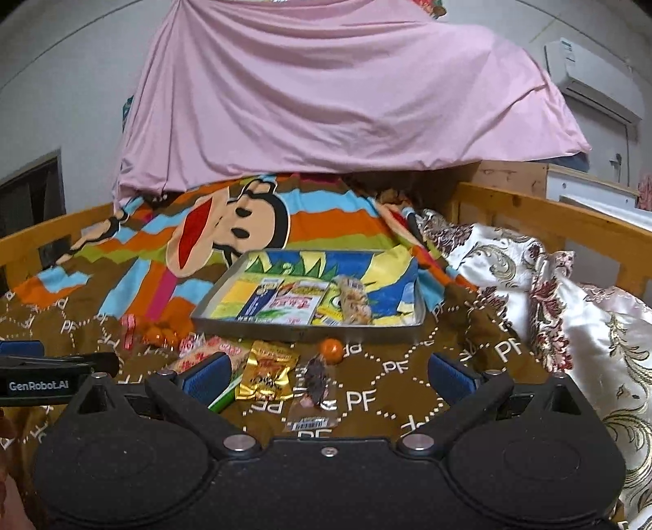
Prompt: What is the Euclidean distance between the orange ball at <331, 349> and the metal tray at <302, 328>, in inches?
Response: 2.2

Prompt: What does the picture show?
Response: A black gripper faces a bed with a colourful cartoon blanket, where a tray and several snack packets lie in front of a draped pink cloth.

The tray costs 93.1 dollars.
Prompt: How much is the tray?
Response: The tray costs 93.1 dollars.

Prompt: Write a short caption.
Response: Snack packets and a tray on a cartoon blanket, seen from a gripper.

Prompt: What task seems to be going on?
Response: Sorting snacks with a tray

